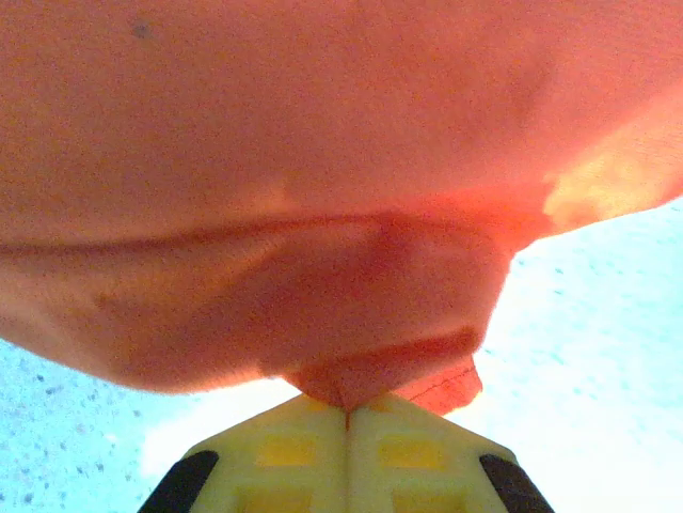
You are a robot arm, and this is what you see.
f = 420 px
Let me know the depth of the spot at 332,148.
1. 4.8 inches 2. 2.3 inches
1
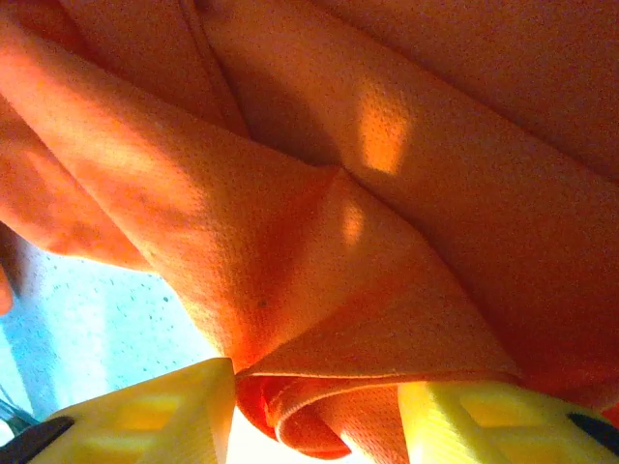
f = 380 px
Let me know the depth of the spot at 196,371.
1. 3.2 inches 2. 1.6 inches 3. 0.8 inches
1
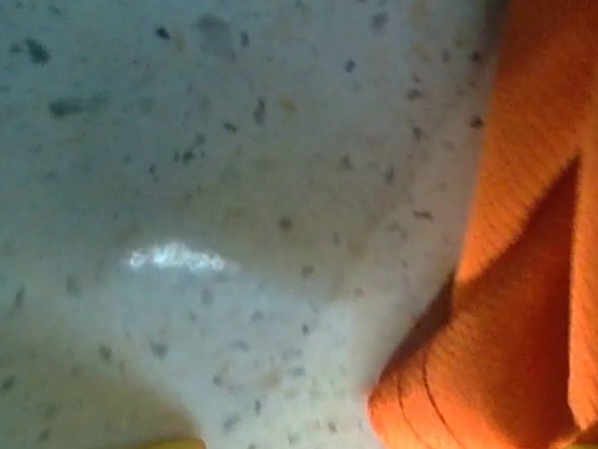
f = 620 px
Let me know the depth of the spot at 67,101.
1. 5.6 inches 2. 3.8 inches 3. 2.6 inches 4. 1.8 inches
3
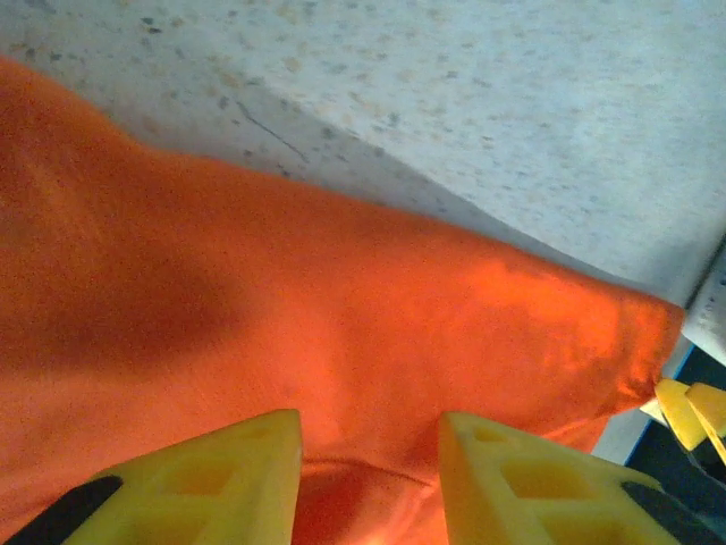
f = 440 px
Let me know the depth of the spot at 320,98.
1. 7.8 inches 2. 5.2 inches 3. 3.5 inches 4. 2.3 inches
2
